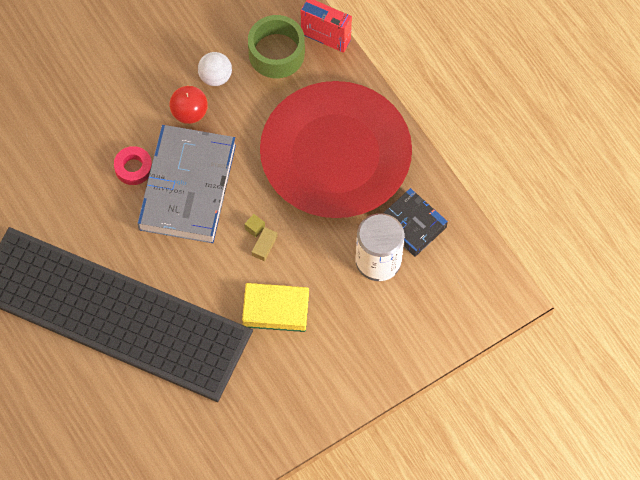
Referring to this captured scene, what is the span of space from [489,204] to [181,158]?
918 mm

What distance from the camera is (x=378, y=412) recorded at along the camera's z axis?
292.0cm

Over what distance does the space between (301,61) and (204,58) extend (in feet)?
0.544

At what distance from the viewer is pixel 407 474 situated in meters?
3.554

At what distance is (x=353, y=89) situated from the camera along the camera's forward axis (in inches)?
122.89

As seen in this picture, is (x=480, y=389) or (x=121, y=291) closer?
(x=121, y=291)

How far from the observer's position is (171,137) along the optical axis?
121.00 inches

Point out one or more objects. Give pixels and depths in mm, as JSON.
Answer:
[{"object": "sponge", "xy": [275, 307], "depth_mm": 2955}]

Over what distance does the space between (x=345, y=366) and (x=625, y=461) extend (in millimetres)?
850

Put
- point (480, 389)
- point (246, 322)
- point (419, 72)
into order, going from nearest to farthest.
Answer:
point (246, 322), point (480, 389), point (419, 72)

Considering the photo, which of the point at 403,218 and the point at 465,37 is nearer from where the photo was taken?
the point at 403,218

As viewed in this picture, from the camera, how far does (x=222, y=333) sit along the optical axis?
2.955 meters

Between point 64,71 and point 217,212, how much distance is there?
381 millimetres

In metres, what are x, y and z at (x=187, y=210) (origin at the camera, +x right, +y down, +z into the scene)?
(-0.214, -0.048, 3.022)

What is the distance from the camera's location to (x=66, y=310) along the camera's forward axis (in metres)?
2.966

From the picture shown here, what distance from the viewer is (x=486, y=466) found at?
3561 millimetres

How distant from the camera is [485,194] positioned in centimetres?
378.5

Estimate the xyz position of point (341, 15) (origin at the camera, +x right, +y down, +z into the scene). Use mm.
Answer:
(36, -372, 3104)
